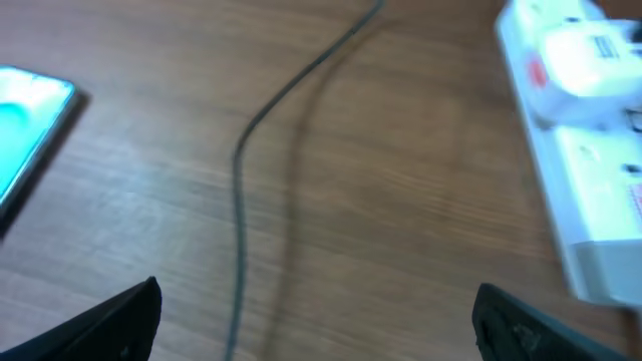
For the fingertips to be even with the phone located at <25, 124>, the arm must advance 134mm.
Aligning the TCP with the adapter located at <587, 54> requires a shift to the right.
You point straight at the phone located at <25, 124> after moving 193mm to the left and 16mm up.
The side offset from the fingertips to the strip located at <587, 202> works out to 148mm to the right.
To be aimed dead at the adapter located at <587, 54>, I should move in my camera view up.
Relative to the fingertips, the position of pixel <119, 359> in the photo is lower.
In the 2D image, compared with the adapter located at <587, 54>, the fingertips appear lower.
